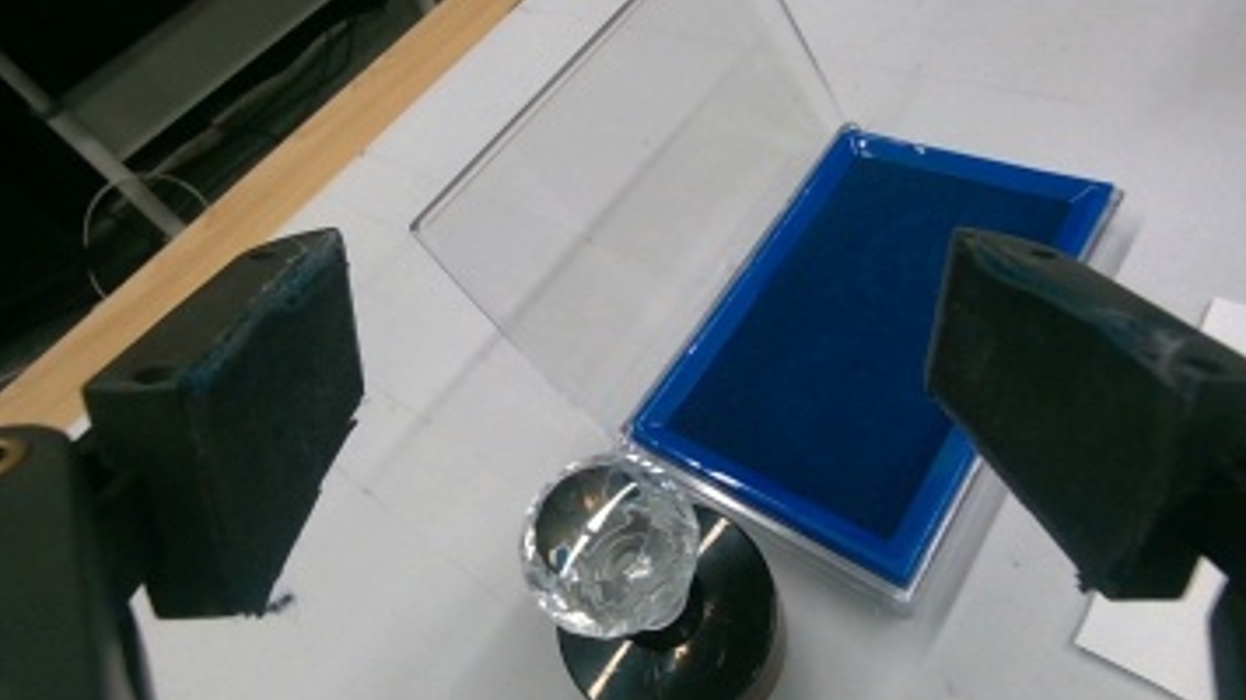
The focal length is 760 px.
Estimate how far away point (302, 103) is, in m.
1.786
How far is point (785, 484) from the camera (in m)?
0.193
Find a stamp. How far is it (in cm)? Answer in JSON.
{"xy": [645, 575], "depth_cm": 13.9}
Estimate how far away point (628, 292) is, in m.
0.238
